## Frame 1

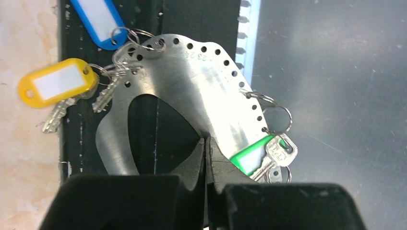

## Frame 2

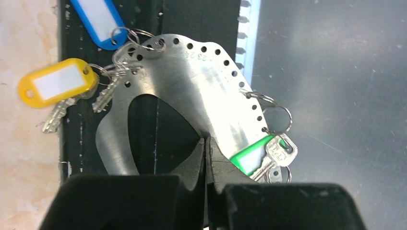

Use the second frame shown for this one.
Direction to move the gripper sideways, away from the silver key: right.
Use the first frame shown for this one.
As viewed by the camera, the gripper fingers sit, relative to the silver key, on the right.
